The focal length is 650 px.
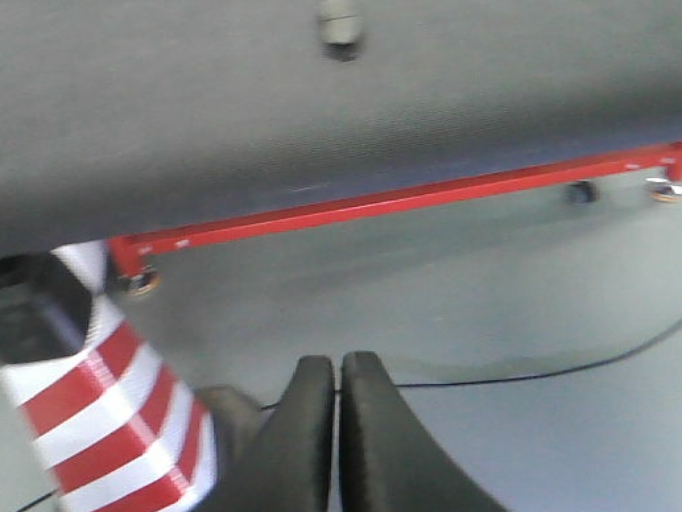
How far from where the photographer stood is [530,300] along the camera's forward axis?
1.434 m

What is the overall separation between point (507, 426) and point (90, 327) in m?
0.797

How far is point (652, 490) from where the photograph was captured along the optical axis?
114.0 cm

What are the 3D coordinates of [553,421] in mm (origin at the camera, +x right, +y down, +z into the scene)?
(397, 310, 1239)

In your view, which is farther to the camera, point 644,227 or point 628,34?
point 644,227

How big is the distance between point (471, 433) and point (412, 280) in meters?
0.390

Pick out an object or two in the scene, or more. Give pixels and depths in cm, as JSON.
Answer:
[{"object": "red-and-white striped cone", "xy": [103, 411], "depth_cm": 83.2}]

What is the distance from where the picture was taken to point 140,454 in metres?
0.900

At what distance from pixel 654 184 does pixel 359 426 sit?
1.738 meters

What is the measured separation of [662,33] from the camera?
0.626m

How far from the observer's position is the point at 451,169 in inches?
23.06

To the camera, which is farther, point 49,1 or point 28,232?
point 49,1

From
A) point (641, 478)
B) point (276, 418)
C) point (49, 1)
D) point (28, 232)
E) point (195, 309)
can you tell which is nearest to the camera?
point (276, 418)

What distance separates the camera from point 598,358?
1.326m

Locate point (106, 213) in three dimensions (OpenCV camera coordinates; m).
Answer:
(-0.210, -0.038, 0.581)

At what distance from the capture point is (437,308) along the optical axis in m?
1.440

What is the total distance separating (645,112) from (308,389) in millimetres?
577

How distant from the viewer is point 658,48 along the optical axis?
613mm
